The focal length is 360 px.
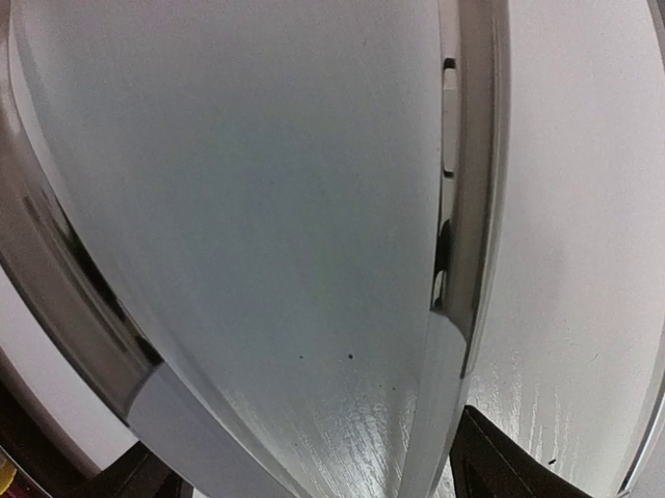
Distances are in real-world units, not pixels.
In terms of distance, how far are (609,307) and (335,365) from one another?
0.268 ft

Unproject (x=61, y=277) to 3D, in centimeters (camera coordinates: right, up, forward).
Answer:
(-6.4, -0.7, 7.0)

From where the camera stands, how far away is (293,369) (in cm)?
8.5

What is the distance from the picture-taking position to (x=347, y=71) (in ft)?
0.201

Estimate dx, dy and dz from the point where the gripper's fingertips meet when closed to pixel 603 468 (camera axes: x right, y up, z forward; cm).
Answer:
(13.8, -5.6, 2.2)

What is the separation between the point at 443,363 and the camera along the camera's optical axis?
8.5 cm

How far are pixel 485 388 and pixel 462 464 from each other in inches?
0.98

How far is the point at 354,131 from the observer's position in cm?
6.5

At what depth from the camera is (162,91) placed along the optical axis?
0.062 meters

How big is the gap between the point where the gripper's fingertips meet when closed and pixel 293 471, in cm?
2.3

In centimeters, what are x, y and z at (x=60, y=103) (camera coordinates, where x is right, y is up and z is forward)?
(-6.0, 3.3, 6.1)

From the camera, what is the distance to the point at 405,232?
73 millimetres

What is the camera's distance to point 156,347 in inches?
3.26

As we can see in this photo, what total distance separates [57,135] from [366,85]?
0.069m

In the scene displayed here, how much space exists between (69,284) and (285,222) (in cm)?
5.6

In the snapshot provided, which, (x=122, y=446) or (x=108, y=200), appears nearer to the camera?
(x=108, y=200)

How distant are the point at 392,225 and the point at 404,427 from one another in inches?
2.41

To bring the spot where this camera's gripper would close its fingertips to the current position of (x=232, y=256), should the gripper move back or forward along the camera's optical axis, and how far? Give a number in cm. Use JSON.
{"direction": "back", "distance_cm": 1.9}

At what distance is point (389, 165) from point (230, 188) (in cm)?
3.2

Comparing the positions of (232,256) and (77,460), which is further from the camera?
(77,460)

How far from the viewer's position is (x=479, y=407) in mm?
91

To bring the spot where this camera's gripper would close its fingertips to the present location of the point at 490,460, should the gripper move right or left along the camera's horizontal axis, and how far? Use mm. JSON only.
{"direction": "right", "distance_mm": 42}

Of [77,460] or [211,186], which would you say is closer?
[211,186]

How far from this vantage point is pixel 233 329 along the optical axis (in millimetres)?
80

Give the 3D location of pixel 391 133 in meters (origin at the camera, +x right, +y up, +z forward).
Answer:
(0.013, 0.022, 0.066)
